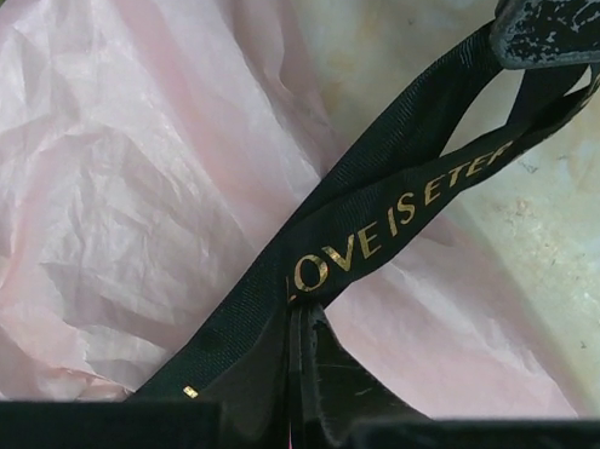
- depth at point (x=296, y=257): 0.14 m
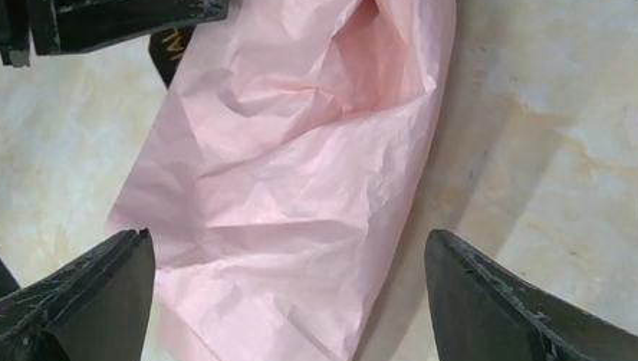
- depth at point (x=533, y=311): 0.10 m
